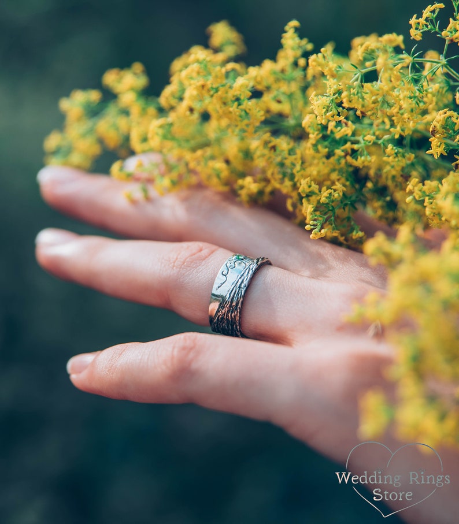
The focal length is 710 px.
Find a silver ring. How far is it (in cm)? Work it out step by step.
Position in the image: (232, 293)
Endpoints: (218, 332), (244, 255)
Apparent size = √((244 − 218)² + (332 − 255)²) = 81 px
Physical size ≈ 2.0 cm
Depth = focal length × physical size ÷ apparent size = 710 × 2.0 ÷ 81 = 17.5 cm
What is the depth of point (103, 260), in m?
0.205
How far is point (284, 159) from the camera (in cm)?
18.0
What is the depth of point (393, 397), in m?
0.152
